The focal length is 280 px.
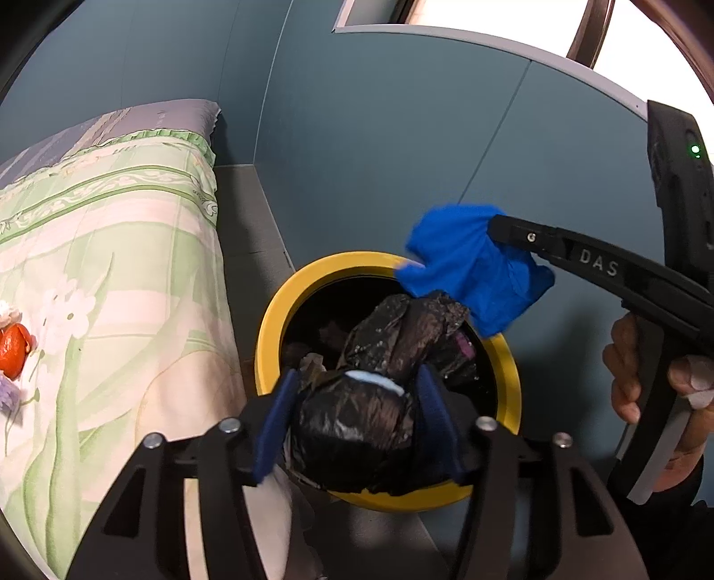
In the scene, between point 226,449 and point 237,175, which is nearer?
point 226,449

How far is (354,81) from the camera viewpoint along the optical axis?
1.666 ft

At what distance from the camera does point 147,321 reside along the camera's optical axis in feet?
0.67

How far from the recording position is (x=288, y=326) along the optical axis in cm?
24.7

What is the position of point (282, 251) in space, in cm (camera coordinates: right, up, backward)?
(-30.8, 21.4, -108.6)

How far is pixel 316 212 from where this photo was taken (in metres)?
0.79

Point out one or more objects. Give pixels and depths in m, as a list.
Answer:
- crumpled black plastic bag [357,424]: 0.092 m
- yellow-rimmed bin [286,312]: 0.236 m

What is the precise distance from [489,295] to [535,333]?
181 mm

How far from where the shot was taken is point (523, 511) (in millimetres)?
300

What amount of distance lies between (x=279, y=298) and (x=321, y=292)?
0.193 ft

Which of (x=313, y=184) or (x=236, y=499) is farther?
(x=313, y=184)

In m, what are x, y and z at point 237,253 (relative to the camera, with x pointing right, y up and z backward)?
(-0.476, 0.198, -1.007)

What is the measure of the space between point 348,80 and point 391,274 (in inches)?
22.48

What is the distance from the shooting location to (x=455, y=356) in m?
0.14

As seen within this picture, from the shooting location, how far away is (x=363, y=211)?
0.58 metres

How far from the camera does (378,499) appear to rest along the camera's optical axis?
0.498 feet

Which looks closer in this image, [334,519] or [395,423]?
[395,423]

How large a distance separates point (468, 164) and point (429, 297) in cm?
29.1
